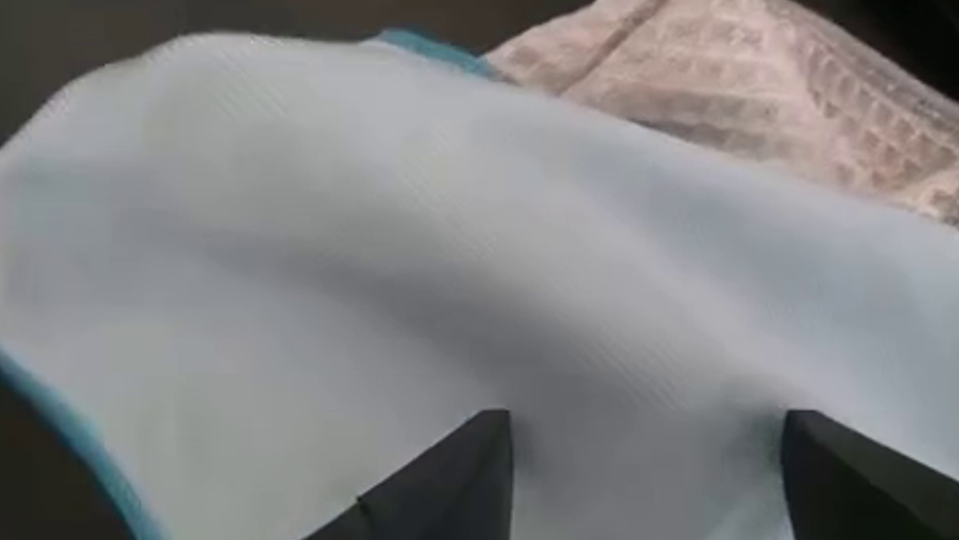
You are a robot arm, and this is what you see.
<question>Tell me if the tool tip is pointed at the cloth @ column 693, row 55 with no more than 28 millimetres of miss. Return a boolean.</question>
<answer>false</answer>
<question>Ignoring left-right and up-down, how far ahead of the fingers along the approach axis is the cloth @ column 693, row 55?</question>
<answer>About 2.0 inches along the axis.</answer>
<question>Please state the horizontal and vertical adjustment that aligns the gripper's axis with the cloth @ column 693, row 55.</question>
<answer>The gripper should go 0.4 inches to the right and 2.1 inches up.</answer>
